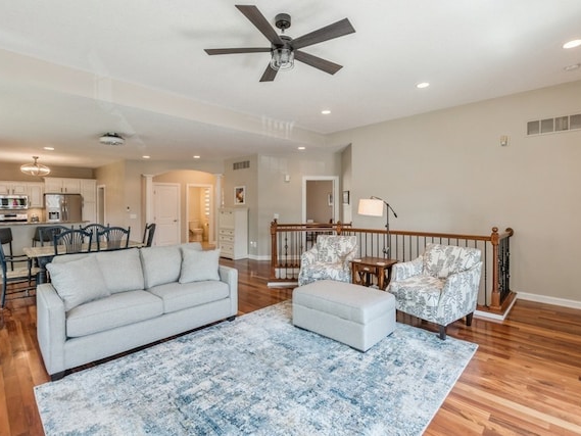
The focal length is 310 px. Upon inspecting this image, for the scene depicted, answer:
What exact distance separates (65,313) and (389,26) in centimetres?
377

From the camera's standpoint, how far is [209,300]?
3507 mm

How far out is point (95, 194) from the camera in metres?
10.1

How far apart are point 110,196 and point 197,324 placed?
24.5ft

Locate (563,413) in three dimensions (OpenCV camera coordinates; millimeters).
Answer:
(1869, 1335, 2044)

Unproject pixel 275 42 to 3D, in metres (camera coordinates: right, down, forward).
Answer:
(-0.12, -1.42, 2.47)

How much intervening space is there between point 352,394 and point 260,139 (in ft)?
15.9

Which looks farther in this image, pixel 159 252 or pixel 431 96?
pixel 431 96

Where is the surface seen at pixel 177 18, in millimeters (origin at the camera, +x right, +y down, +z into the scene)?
(-966, -1703, 2649)

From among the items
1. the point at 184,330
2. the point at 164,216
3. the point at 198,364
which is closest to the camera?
the point at 198,364

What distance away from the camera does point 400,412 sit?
6.78ft

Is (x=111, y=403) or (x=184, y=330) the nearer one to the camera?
(x=111, y=403)

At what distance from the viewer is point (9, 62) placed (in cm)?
323

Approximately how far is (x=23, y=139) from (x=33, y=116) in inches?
79.0

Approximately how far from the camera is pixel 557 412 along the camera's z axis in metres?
2.06

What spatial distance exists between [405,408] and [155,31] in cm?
371

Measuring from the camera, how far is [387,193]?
584 cm

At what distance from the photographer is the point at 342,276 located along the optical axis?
4332mm

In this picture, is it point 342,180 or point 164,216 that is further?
point 164,216

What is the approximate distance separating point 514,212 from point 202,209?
958 cm

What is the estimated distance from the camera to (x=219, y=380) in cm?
248

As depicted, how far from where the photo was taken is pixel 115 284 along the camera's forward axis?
3.24 m

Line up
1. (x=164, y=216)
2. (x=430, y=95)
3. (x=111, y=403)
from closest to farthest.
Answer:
(x=111, y=403), (x=430, y=95), (x=164, y=216)
